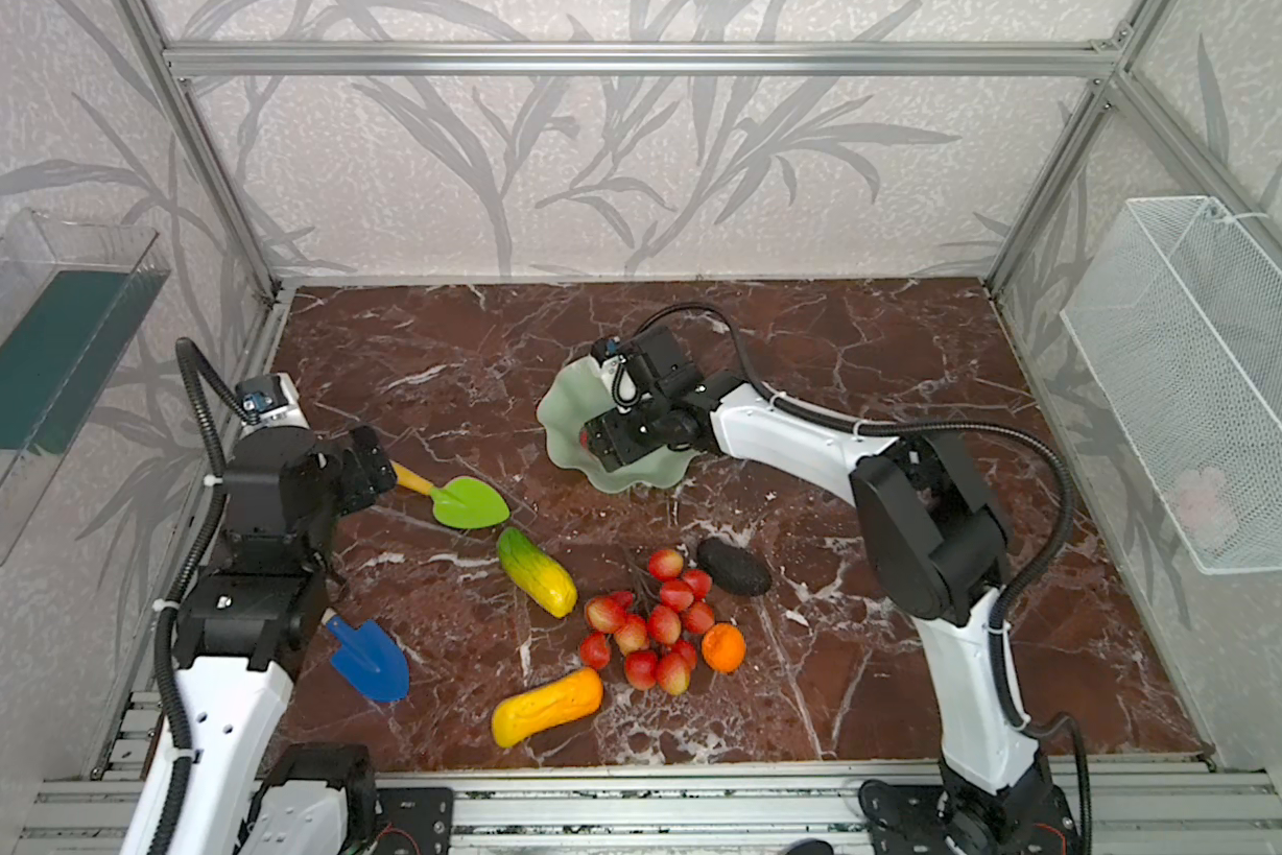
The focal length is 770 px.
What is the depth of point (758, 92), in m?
1.031
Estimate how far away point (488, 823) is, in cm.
77.1
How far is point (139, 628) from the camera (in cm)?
93.8
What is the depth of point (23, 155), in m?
0.763
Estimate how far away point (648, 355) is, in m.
0.794
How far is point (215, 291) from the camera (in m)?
1.143
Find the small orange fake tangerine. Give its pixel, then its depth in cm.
(723, 647), 83.5 cm
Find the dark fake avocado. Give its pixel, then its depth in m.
(736, 569), 0.883 m
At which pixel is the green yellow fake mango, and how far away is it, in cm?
(539, 576), 88.2 cm
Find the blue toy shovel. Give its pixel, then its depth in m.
(366, 652), 0.857 m
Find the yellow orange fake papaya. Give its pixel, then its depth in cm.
(538, 710), 79.2 cm
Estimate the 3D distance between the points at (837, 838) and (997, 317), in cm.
81.8
